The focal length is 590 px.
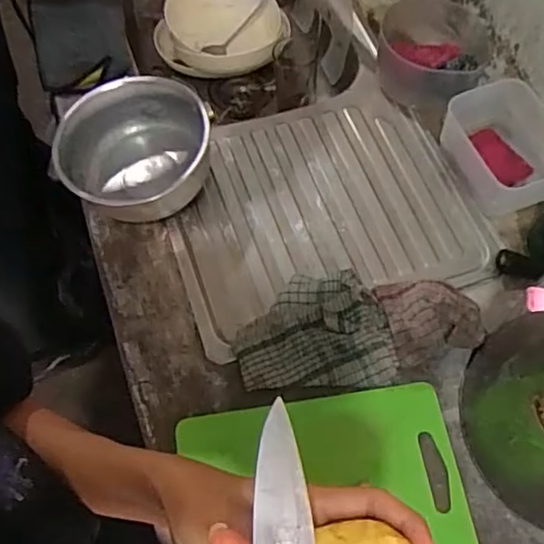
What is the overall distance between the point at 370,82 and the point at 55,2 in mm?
504

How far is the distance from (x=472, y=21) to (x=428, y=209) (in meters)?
0.29

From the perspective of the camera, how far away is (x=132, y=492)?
1.168 feet

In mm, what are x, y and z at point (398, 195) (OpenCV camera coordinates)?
(174, -105, 815)

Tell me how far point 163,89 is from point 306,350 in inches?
14.85

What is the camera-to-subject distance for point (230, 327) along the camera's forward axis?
0.70m

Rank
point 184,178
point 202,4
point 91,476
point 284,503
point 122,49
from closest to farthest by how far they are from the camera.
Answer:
point 284,503 → point 91,476 → point 184,178 → point 122,49 → point 202,4

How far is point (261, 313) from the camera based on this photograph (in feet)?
2.30

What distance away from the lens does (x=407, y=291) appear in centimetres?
67.5

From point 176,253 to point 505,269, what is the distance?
0.41 metres

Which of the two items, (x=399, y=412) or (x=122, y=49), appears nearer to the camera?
(x=399, y=412)

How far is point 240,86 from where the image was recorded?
1.04 m

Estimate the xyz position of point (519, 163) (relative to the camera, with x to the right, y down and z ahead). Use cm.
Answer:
(33.9, -14.9, 80.4)

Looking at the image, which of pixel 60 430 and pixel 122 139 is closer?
pixel 60 430

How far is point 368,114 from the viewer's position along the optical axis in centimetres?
86.5

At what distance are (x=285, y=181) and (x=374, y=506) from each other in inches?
21.90

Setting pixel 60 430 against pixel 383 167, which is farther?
pixel 383 167

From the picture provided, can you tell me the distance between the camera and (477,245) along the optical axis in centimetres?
75.5

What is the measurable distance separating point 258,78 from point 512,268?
548mm

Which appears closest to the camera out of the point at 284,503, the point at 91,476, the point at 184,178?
the point at 284,503

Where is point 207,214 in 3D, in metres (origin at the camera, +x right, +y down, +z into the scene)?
(-0.083, -0.073, 0.771)

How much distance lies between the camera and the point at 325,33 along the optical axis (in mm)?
982

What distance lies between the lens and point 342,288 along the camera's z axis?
27.69 inches
